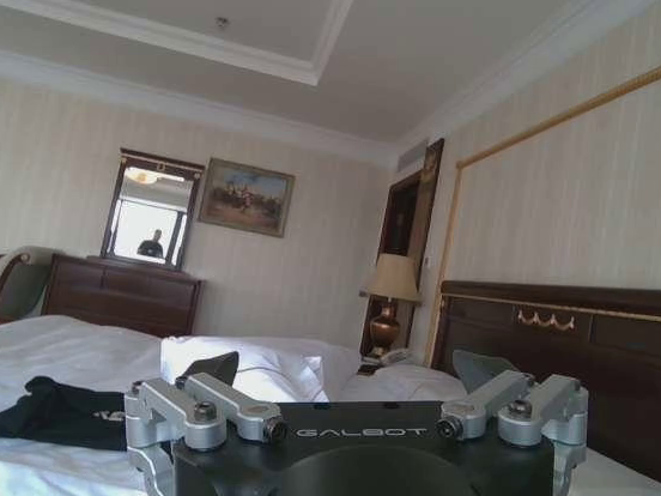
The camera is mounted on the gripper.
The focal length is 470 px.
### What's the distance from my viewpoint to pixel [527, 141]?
2.37 m

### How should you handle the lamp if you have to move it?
Grip it gently by its solid base rather than the shade, and keep it upright.

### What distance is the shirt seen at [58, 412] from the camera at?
0.98 m

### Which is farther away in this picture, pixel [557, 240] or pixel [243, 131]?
pixel [243, 131]

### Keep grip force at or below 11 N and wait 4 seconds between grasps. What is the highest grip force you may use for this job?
11 N

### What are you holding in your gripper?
Nothing

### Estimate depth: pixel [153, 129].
4.16 m

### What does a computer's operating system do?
It manages the computer's hardware and lets other programs run on it.

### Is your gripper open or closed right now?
Your gripper is open, with its two fingers set well apart.

